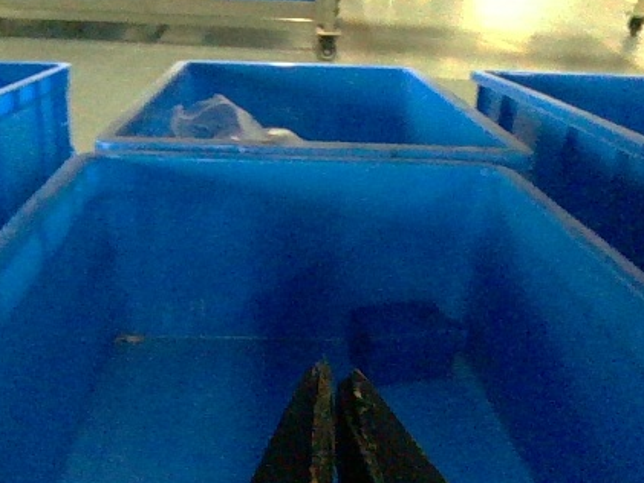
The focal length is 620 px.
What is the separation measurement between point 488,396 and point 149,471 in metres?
0.241

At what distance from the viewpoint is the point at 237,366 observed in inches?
18.59

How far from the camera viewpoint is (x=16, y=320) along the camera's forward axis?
29.1cm

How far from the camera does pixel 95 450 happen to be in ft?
1.261

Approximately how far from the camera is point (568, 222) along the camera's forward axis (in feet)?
1.208

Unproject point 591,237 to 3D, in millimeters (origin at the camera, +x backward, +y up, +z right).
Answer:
(-349, 2, 147)

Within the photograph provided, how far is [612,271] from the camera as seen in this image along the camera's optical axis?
31.1 centimetres

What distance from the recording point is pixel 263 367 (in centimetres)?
47.2

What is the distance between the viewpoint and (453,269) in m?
0.492

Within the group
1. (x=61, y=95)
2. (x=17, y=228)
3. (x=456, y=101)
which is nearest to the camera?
(x=17, y=228)

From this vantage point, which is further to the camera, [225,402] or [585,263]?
[225,402]

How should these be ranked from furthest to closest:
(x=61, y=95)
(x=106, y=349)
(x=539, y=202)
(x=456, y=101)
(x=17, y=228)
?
1. (x=61, y=95)
2. (x=456, y=101)
3. (x=106, y=349)
4. (x=539, y=202)
5. (x=17, y=228)

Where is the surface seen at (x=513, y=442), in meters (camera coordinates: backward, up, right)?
(-0.410, -0.133, 0.125)

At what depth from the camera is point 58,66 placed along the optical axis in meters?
0.865

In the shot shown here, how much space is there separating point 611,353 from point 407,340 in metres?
0.164

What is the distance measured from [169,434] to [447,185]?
269mm

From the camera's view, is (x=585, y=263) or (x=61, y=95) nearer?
(x=585, y=263)

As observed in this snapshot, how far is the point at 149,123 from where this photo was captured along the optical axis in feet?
1.953

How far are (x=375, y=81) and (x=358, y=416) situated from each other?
849 millimetres

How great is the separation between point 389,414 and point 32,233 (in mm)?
281

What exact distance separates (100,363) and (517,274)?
30.4cm

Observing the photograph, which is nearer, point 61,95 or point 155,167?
point 155,167

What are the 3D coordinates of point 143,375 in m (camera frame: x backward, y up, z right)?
(-0.454, -0.101, -0.135)
